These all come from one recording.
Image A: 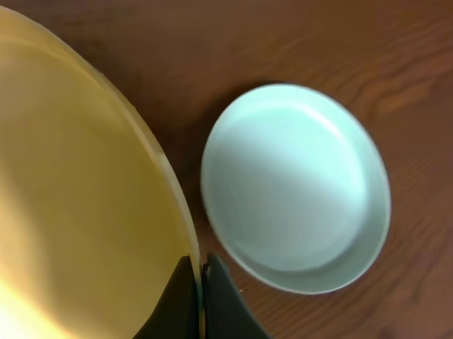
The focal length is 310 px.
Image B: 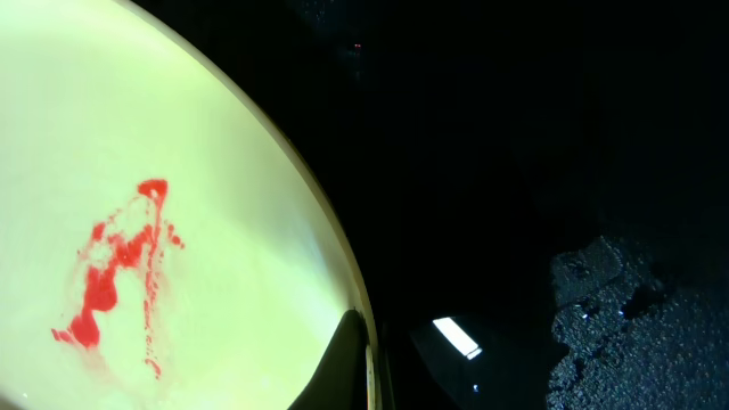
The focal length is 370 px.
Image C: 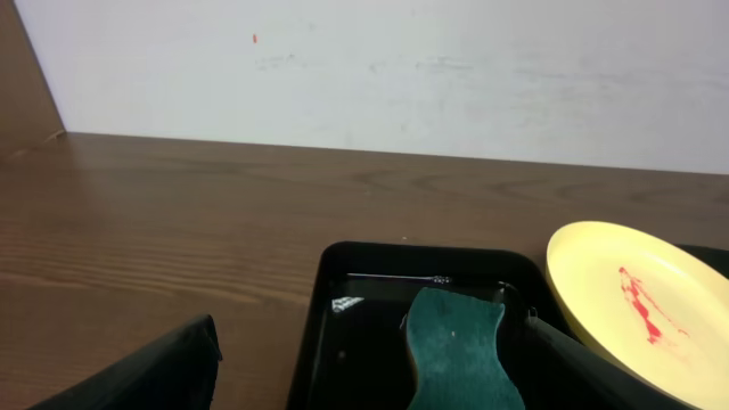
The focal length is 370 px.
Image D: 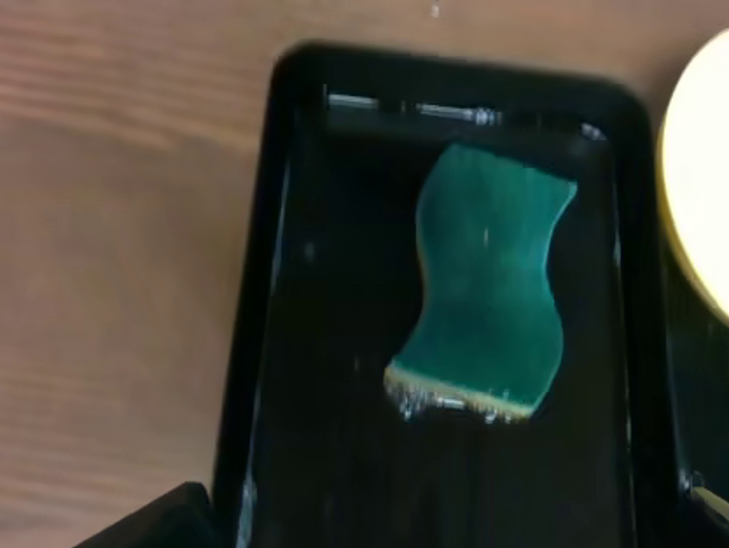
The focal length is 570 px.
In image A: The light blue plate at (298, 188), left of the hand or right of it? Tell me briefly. Right, judging by the image.
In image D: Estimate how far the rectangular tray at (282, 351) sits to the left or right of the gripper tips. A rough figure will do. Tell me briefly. Estimate: 3 inches left.
